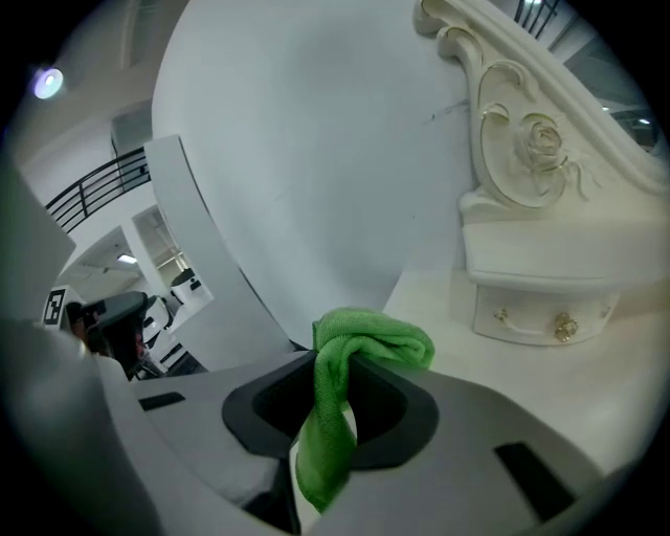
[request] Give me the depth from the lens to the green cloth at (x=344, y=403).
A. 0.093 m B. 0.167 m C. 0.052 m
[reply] A
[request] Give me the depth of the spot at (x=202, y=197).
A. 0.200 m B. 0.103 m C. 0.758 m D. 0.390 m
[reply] C
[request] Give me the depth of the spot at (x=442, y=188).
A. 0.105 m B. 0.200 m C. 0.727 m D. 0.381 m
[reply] B
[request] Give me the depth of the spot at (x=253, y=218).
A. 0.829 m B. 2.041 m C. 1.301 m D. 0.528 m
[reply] D
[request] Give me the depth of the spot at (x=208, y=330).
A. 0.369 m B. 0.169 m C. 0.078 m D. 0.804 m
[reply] D
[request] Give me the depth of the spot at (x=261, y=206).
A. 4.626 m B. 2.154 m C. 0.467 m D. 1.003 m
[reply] C
